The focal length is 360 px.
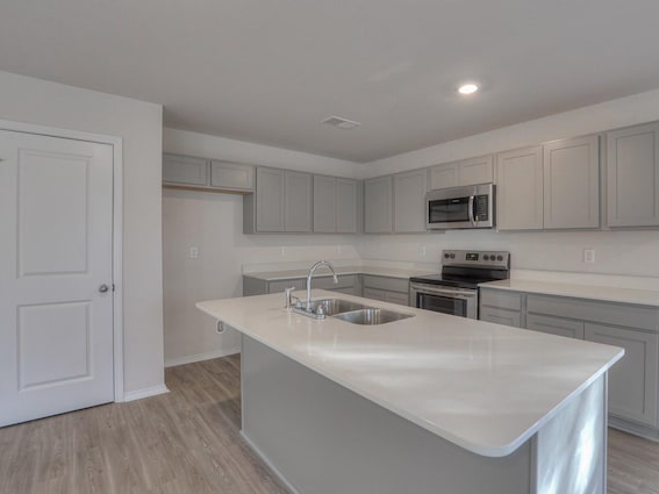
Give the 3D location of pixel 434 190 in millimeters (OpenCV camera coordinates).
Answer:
(1178, -639, 4006)

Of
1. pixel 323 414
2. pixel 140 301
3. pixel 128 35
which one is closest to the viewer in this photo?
pixel 323 414

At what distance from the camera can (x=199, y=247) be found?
3924 millimetres

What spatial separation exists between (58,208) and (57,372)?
1.22 meters

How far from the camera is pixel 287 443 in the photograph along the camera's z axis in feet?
6.39

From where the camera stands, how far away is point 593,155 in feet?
9.10

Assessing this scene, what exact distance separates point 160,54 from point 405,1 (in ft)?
4.88

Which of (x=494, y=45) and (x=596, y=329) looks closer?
(x=494, y=45)

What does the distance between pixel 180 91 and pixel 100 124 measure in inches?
27.0

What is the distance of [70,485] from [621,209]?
3.97 meters

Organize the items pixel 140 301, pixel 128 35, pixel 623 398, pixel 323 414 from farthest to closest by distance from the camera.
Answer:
pixel 140 301 → pixel 623 398 → pixel 128 35 → pixel 323 414

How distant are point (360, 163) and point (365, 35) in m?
3.38

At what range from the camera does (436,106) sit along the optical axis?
3.02 metres

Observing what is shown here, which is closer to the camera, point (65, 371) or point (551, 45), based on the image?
point (551, 45)

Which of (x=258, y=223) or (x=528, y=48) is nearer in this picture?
(x=528, y=48)

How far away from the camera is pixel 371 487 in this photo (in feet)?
4.68

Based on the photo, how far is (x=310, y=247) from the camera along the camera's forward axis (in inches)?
191

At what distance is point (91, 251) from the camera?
2786mm

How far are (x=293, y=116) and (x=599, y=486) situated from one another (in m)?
3.21

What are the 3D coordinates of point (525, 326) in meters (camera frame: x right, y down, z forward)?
(1.59, 0.64, 2.88)

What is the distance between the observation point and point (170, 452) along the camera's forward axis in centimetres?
224

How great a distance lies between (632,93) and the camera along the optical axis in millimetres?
2740

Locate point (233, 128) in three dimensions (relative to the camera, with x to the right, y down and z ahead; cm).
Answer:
(-99, -121, 367)
